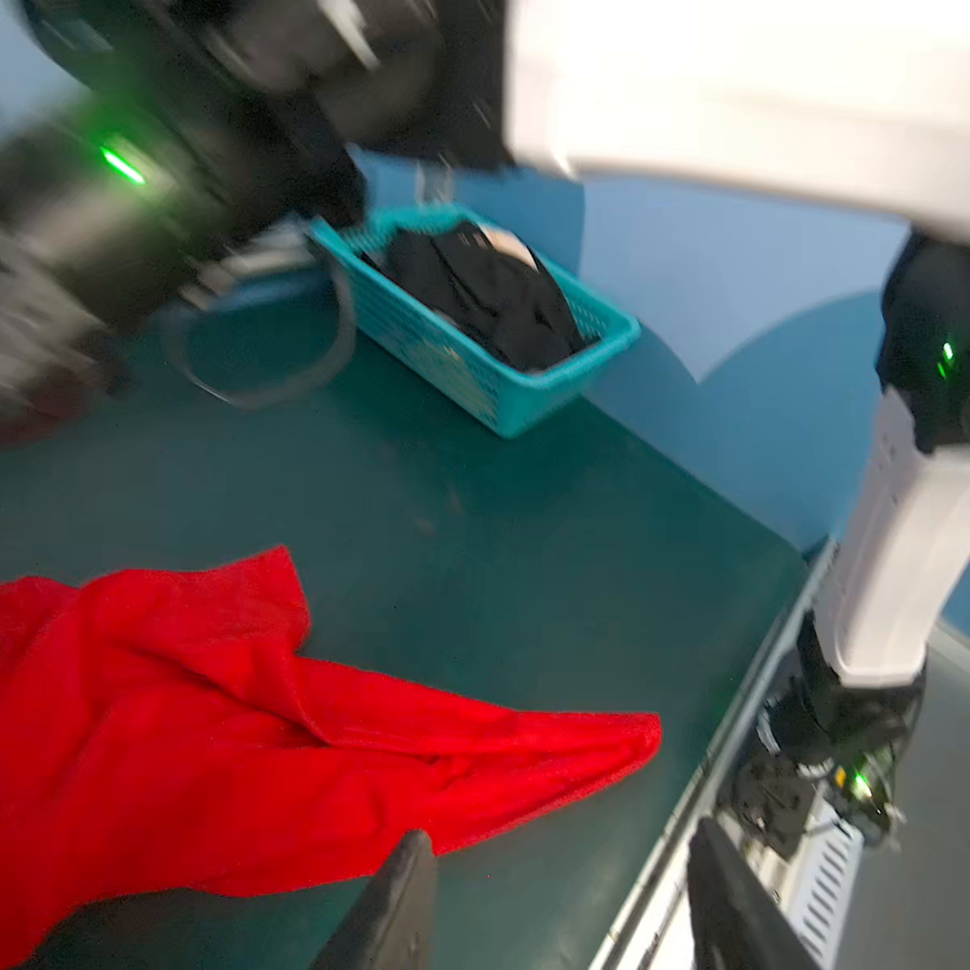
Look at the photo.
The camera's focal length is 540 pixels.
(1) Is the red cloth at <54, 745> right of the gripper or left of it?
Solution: Left.
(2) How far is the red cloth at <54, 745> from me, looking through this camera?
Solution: 30.1 centimetres.
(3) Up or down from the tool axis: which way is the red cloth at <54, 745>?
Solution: Down.
